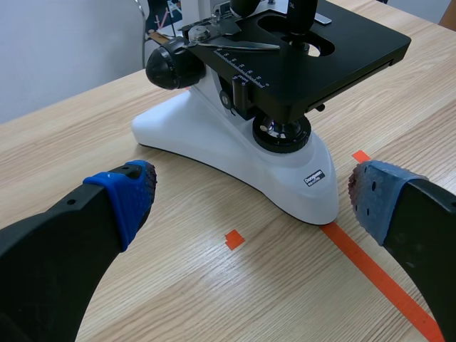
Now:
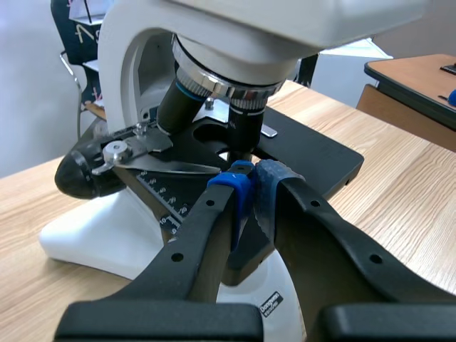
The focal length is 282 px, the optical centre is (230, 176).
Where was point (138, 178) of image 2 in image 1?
[215, 52]
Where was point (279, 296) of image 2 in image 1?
[322, 173]
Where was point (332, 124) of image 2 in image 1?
hidden
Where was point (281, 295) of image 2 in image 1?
[323, 172]
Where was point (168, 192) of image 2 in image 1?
[238, 61]
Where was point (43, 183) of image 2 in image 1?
[126, 92]
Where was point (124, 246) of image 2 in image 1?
[196, 133]
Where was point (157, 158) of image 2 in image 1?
[229, 39]
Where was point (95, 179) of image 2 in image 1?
[176, 69]
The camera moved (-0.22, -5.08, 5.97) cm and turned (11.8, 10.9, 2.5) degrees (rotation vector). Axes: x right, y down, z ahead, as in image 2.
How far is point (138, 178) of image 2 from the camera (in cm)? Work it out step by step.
Match in image 1: (215, 52)
Lens distortion: small
Corrected for the turn = (215, 52) rotated by (-11.8, -10.9, -2.5) degrees = (159, 116)
Shift in y = 116 - 178 = -62 px
Pixels from centre = 116 - 176 = -60 px
Depth = (focal length * move down - pixels from centre * move ahead) / shift = (282 * (-5.08) - (-60) * 5.97) / (-62) = (-1432.56 - (-358.2)) / (-62) = -1074.36 / (-62) = 17.3 cm
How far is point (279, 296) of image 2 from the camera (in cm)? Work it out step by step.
Match in image 1: (322, 173)
Lens distortion: small
Corrected for the turn = (322, 173) rotated by (-11.8, -10.9, -2.5) degrees = (267, 228)
Shift in y = 228 - 296 = -68 px
Pixels from centre = 228 - 176 = 52 px
Depth = (focal length * move down - pixels from centre * move ahead) / shift = (282 * (-5.08) - 52 * 5.97) / (-68) = (-1432.56 - 310.44) / (-68) = -1743 / (-68) = 25.6 cm
